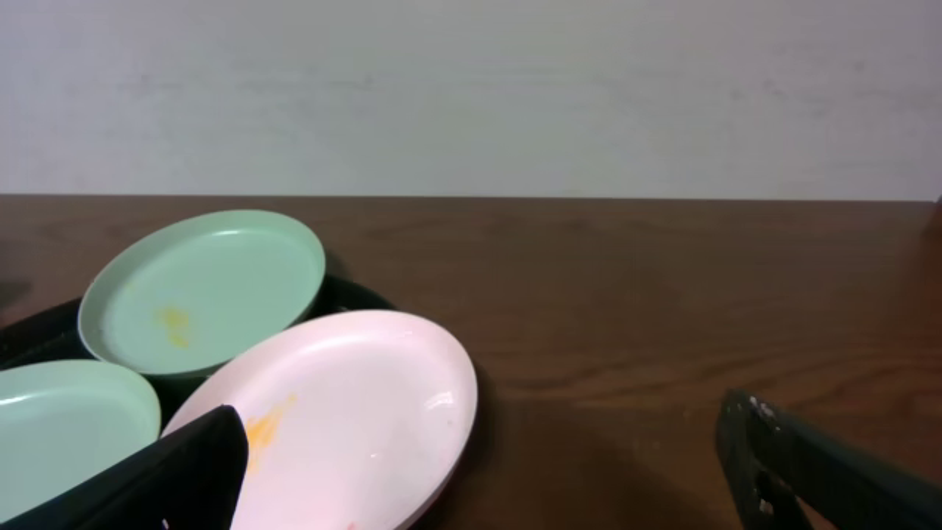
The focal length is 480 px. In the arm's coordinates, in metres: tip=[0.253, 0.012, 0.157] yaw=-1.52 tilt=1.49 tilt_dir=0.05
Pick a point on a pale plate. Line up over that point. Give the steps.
Pale plate: pixel (351, 392)
Going straight down, the gripper lands: below the picture
Gap right in the picture ≈ -0.075 m
Gap up in the picture ≈ 0.157 m
Picture right, in the arm's axes = (cos(yaw), sin(yaw)) = (cos(-1.52), sin(-1.52)) = (0.051, -0.999)
Picture up, in the arm's axes = (-sin(yaw), cos(yaw)) = (0.999, 0.051)
Move = gap right × picture right + gap up × picture up = -0.075 × (0.051, -0.999) + 0.157 × (0.999, 0.051) = (0.153, 0.083) m
Goal = tip + move = (0.253, 0.012) + (0.153, 0.083) = (0.406, 0.095) m
Length of the move = √(0.153² + 0.083²) = 0.174 m
Already lined up (within 0.02 m)? 0.174 ≥ 0.02, so no
